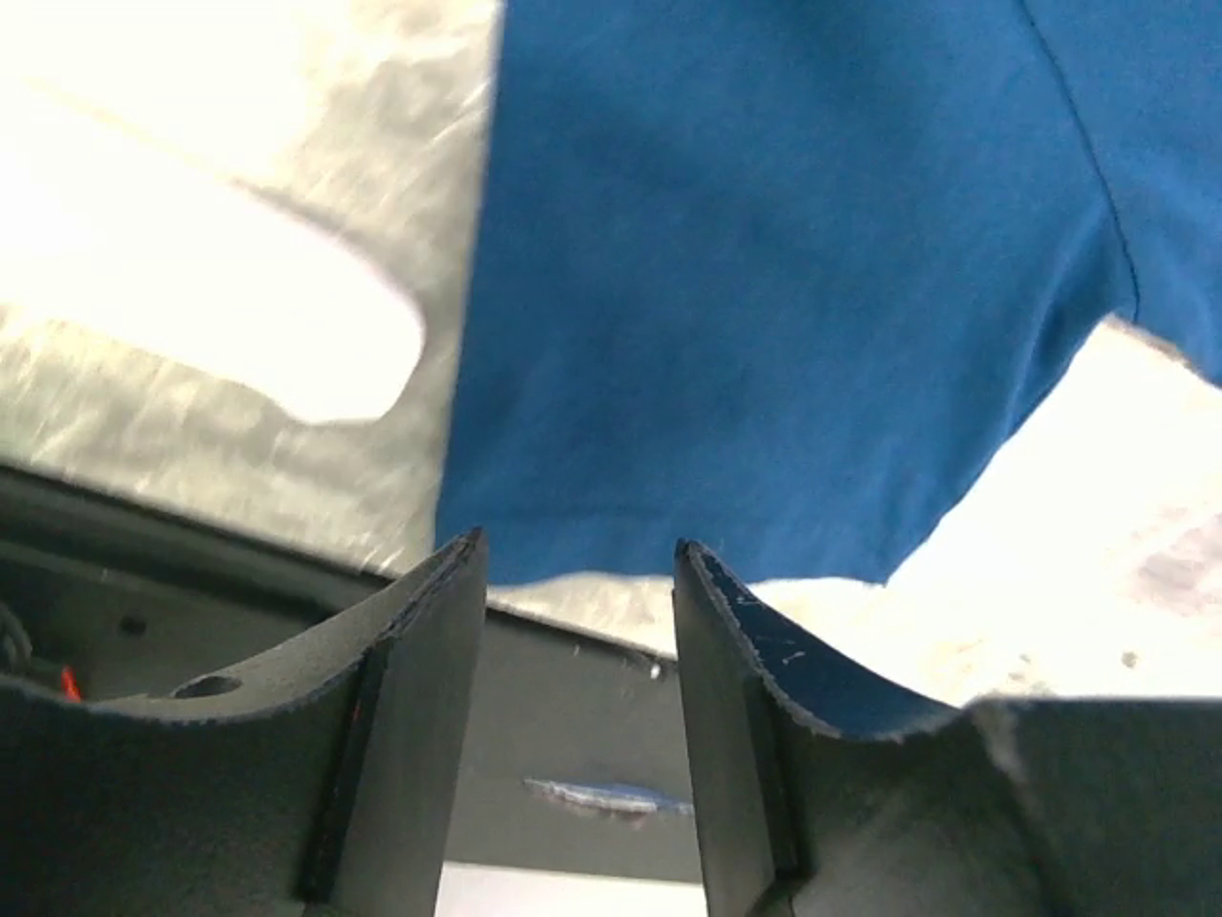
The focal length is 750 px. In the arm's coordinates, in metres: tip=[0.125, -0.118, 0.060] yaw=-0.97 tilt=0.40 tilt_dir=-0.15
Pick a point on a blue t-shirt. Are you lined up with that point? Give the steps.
Blue t-shirt: at (764, 287)
Going straight down, the gripper lands at: (529, 417)
Error right in the picture: about 0.061 m
Error up in the picture: about 0.029 m
Picture right, in the arm's axes = (cos(yaw), sin(yaw)) = (cos(-0.97), sin(-0.97)) = (0.565, -0.825)
Picture up, in the arm's axes = (-sin(yaw), cos(yaw)) = (0.825, 0.565)
Move = error right * picture right + error up * picture up = 0.061 * (0.565, -0.825) + 0.029 * (0.825, 0.565) = (0.058, -0.034) m
Target = tip + move = (0.125, -0.118) + (0.058, -0.034) = (0.183, -0.152) m
Distance to move = sqrt(0.058^2 + (-0.034)^2) = 0.067 m
Lined up (within 0.02 m)? 0.067 >= 0.02, so no
